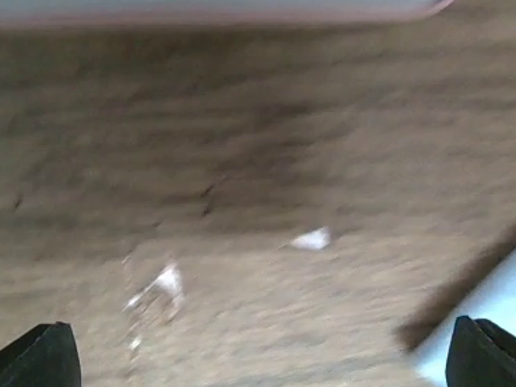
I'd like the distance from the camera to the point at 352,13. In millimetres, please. 130 mm
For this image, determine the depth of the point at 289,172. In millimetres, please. 136 mm
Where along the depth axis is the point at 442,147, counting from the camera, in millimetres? 138 mm
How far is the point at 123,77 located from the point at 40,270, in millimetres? 51 mm
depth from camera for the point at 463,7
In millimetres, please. 132 mm
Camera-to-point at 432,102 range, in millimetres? 136 mm
